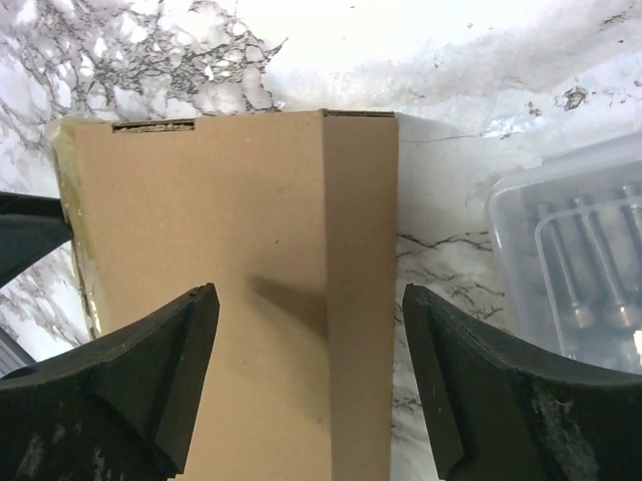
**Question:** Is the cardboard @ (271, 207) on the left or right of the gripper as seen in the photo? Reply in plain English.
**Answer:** Left, judging by the image.

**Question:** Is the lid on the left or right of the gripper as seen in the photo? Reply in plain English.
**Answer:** Right, judging by the image.

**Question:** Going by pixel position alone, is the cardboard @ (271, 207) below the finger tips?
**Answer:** No.

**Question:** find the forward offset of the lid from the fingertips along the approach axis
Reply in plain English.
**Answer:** 0.021 m from the fingertips.

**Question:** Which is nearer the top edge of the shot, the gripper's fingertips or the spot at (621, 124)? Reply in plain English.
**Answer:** The spot at (621, 124) is closer to the top edge than the gripper's fingertips.

